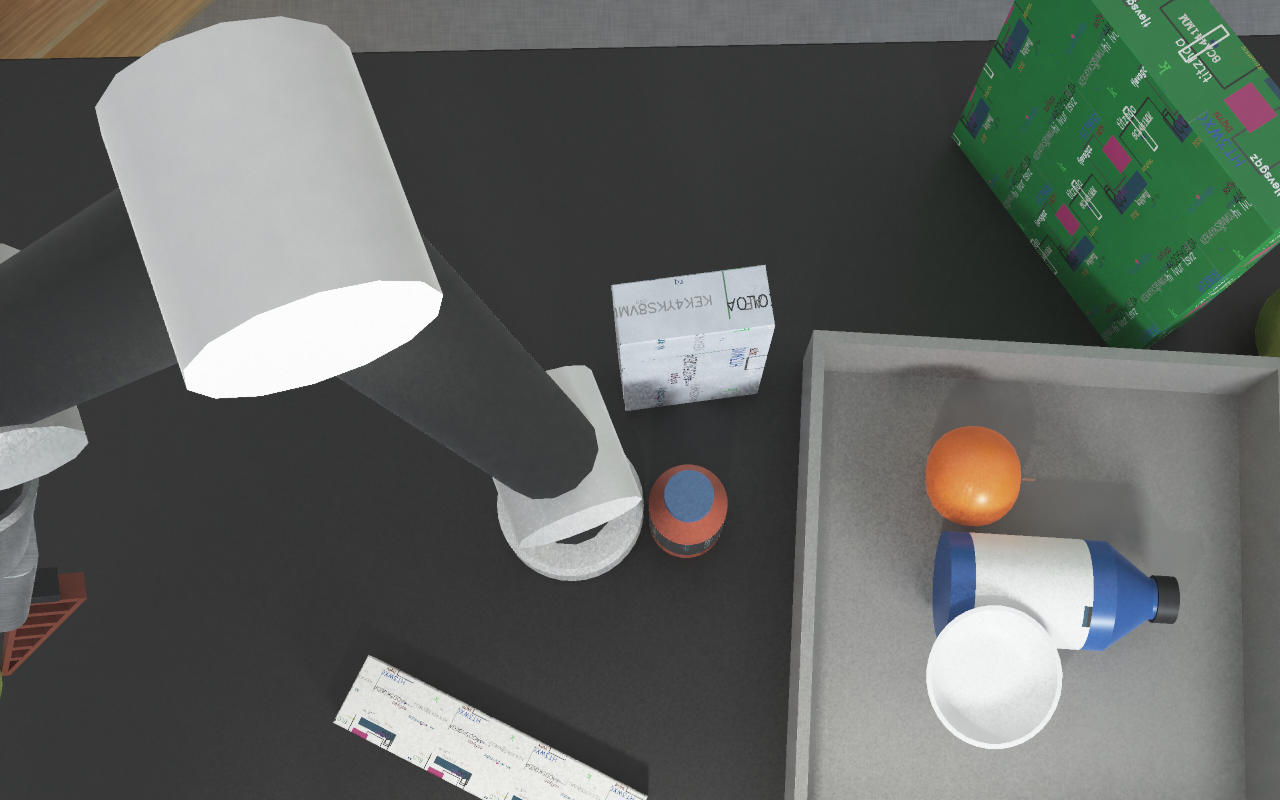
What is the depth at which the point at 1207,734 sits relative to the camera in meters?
1.027

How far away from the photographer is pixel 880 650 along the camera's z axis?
1041 mm

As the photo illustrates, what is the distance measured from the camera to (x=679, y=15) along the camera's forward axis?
6.954ft

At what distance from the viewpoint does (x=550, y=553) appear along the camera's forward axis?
3.367 ft

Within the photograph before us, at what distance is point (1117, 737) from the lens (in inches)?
40.45

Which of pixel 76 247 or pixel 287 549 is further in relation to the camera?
pixel 287 549

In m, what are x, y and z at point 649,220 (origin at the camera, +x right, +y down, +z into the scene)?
(0.007, -0.125, 1.113)

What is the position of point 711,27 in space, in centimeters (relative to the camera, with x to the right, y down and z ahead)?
(9.5, -49.2, 211.5)

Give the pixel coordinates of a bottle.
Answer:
[687, 510]

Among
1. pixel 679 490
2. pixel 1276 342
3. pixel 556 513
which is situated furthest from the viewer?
pixel 1276 342

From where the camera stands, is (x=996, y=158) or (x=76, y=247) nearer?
(x=76, y=247)

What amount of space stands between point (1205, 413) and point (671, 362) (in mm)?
377

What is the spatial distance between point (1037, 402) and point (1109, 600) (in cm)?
15.7

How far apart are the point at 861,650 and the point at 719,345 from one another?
23.9 centimetres

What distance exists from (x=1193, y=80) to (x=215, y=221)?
600 millimetres

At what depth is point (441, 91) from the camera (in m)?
1.136

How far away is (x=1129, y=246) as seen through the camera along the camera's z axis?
97.4 centimetres

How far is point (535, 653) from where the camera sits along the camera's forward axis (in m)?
1.047
